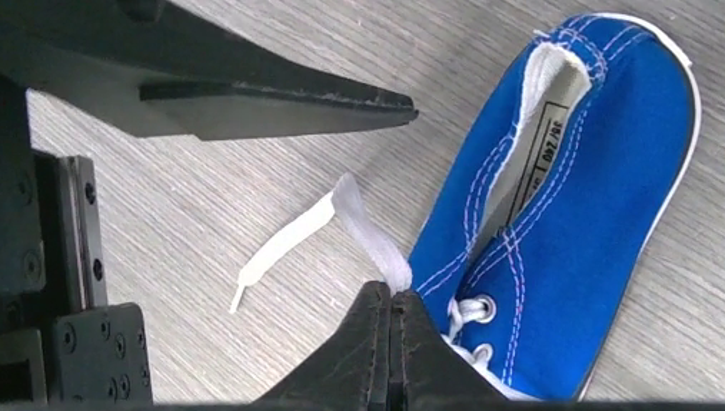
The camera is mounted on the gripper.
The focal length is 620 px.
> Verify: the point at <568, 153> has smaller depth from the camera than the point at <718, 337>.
yes
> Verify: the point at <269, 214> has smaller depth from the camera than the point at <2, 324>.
no
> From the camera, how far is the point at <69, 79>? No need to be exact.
about 0.11 m
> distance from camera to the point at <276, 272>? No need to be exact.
about 0.31 m
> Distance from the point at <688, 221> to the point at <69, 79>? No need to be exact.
about 0.20 m
